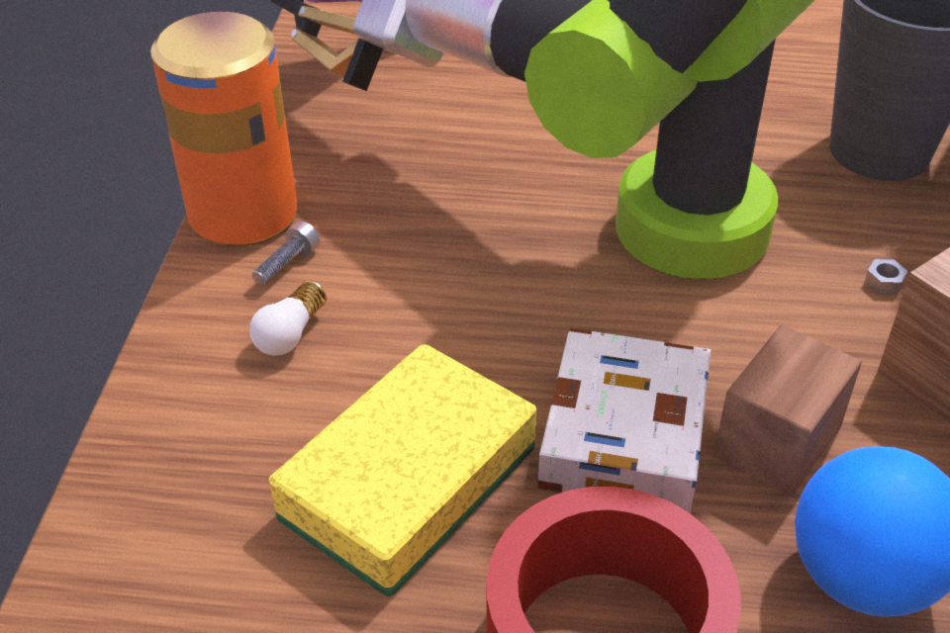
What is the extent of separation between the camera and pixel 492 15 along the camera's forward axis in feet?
2.035

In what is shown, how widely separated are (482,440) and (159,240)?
1.396 metres

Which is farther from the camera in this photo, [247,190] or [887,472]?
[247,190]

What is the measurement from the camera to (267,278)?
66.1cm

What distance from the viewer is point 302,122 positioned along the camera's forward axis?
0.788 m

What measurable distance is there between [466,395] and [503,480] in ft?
0.147

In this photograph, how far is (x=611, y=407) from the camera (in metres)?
0.565

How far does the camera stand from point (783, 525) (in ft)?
1.795

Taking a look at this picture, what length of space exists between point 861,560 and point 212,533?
0.288 metres

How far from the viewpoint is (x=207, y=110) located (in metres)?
0.625

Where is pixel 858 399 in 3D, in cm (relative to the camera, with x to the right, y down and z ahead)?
(19.8, 4.3, 60.4)

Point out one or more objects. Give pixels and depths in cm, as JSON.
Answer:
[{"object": "block", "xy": [786, 408], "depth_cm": 53.5}, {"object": "bulb", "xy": [286, 319], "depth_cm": 61.4}]

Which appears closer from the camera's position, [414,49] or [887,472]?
[887,472]

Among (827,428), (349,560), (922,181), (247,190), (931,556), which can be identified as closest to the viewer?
(931,556)

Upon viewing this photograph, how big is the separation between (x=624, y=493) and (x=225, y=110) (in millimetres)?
299

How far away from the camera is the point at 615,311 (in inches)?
25.71

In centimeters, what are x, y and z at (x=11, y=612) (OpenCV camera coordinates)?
(-20.4, 13.0, 51.5)

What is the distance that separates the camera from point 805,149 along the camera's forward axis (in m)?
0.763
